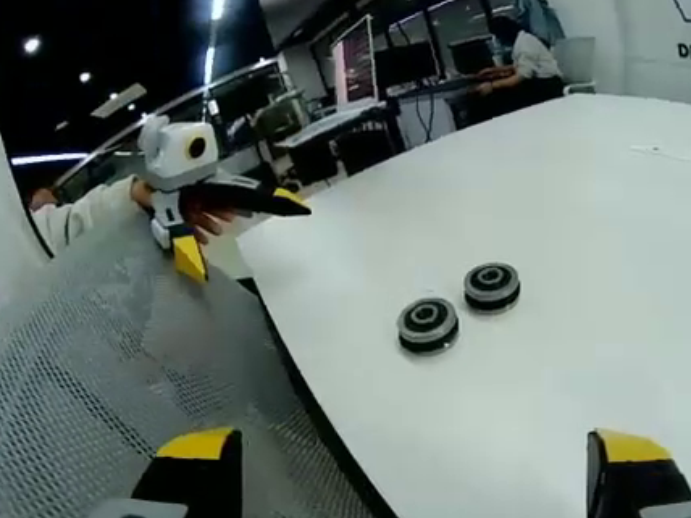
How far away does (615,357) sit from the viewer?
154mm

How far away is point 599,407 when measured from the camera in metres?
0.135

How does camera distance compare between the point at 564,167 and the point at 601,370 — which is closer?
the point at 601,370

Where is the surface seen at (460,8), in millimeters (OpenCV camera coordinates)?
(1108, -2767, 2850)

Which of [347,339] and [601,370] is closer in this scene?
[601,370]

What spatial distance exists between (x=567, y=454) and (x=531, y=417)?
0.031m

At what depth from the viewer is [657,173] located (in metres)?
0.310

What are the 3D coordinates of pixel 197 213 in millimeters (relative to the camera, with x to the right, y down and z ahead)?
(-172, -53, 369)

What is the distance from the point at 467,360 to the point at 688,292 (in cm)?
18.6

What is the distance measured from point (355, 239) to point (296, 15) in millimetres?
760

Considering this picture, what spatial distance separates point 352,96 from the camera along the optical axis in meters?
0.867

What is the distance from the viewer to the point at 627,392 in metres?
0.132

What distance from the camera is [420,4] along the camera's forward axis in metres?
3.145

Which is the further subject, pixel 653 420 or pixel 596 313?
pixel 596 313

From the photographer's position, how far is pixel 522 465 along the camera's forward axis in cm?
13.1

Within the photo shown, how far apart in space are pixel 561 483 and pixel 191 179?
39.7 cm

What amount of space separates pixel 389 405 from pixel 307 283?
0.640ft

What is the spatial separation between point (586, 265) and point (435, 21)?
409.7cm

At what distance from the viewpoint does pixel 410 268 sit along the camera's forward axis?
1.056ft

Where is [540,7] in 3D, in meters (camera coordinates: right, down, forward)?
(1.316, -1.916, 1.713)

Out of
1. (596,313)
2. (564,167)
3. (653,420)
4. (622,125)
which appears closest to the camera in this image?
(653,420)

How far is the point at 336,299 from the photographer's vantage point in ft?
1.057

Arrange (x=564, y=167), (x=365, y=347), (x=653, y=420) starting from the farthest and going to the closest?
(x=564, y=167) > (x=365, y=347) > (x=653, y=420)
